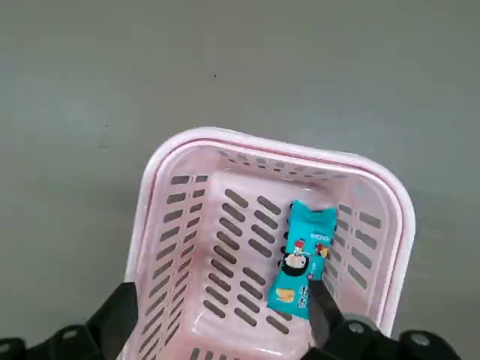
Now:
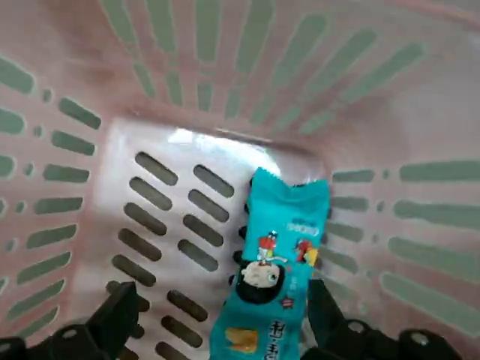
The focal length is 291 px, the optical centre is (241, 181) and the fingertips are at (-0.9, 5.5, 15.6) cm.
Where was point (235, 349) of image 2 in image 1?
[281, 300]
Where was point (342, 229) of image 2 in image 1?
[338, 238]
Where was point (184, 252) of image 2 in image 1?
[252, 246]
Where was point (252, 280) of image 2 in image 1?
[290, 263]
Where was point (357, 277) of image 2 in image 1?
[341, 265]
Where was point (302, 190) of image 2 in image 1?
[320, 214]
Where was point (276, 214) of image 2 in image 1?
[305, 227]
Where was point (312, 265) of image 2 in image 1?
[324, 256]
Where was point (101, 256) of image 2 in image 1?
[208, 246]
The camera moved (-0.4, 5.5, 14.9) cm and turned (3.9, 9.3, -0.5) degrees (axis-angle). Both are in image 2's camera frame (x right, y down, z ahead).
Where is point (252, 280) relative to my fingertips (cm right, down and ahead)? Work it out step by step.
Match in image 1: (290, 263)
Lens distortion: small, but there's too little parallax to triangulate reliably
Depth ≈ 17.5 cm
Right of the camera = (x - centre x) × depth / focal length = (252 - 241) × 17.5 / 291 = 0.7 cm
Down from the camera = (y - centre y) × depth / focal length = (280 - 181) × 17.5 / 291 = 6.0 cm
From the fingertips = (right, down, depth) - fingertips = (0.7, 6.0, 17.5) - (-0.9, 5.5, 15.6) = (1.6, 0.5, 1.9) cm
Between the fingers? no
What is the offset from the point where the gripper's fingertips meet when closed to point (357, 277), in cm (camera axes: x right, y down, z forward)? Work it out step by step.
Match in image 1: (341, 265)
Lens distortion: small
With the camera's turn undone = (341, 265) rotated by (-3.9, -9.3, 0.5) degrees = (291, 284)
Disparity in x = 291 - 357 = -66 px
Pixels from centre = 291 - 241 = 50 px
Depth = (focal length × move right - pixels from centre × move ahead) / disparity = (291 × (-0.4) - 50 × 14.9) / (-66) = (-116.4 - 745) / (-66) = -861.4 / (-66) = 13.1 cm
Right of the camera = (x - centre x) × depth / focal length = (357 - 241) × 13.1 / 291 = 5.2 cm
Down from the camera = (y - centre y) × depth / focal length = (277 - 181) × 13.1 / 291 = 4.3 cm
From the fingertips = (right, down, depth) - fingertips = (5.2, 4.3, 13.1) - (-0.9, 5.5, 15.6) = (6.1, -1.2, -2.5) cm
Between the fingers? no
